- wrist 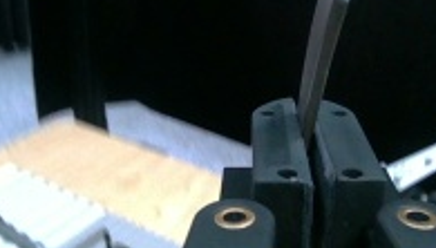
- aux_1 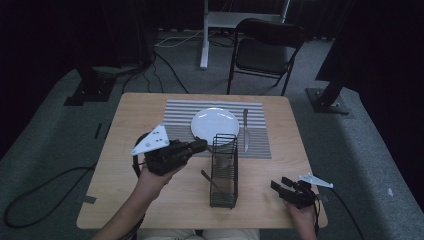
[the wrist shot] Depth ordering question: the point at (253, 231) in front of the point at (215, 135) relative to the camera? Yes
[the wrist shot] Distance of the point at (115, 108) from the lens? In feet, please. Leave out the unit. 6.1
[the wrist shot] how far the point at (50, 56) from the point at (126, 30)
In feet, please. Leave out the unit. 0.8
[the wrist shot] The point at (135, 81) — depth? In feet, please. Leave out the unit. 5.4
